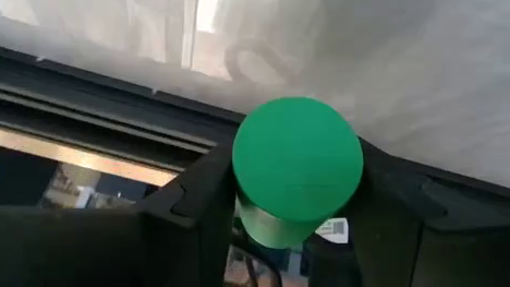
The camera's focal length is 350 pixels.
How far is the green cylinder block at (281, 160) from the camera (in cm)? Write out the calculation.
Physical span: about 3.0 cm
Edges: (245, 118), (330, 216)
Span in pixels = sqrt((330 - 245)^2 + (216 - 118)^2) = 130 px
Depth = focal length * physical span / span in pixels = 350 * 3.0 / 130 = 8.1 cm
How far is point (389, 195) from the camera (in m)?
0.079
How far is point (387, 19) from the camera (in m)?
0.111
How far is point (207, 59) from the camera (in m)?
0.148
